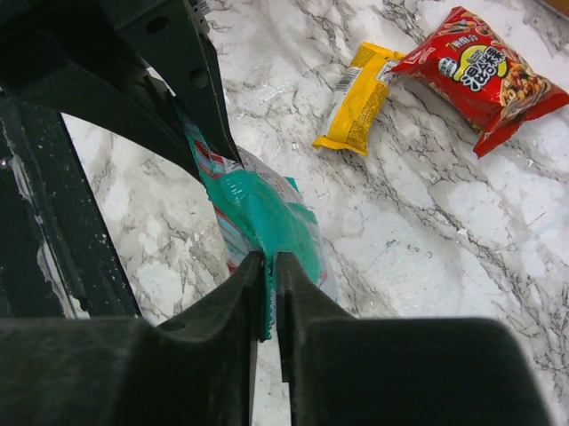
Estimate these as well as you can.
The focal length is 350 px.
The picture puts the point at column 268, row 181 at a depth of 7.2 inches.
Looking through the camera, the point at column 285, row 35 is about 14.7 inches away.
Looking at the point at column 118, row 121 and the point at column 12, row 222, the camera sits closer to the point at column 118, row 121.
In this image, the depth of the point at column 234, row 226 is roughly 6.2 inches.
Relative to the camera, the point at column 14, row 272 sits at a depth of 14.6 inches.
In camera coordinates, the point at column 44, row 74 has a depth of 3.9 inches.
In the real scene, the point at column 44, row 74 and the point at column 234, row 226 are separated by 3.5 inches, point to point.
